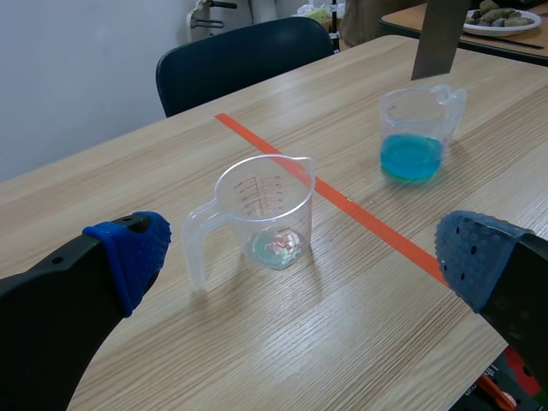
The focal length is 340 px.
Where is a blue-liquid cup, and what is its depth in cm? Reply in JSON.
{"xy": [404, 149], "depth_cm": 39.6}
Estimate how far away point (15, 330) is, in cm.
6.0
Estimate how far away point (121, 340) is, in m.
0.307
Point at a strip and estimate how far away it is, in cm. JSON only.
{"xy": [415, 254], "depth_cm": 34.0}
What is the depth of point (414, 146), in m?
0.389
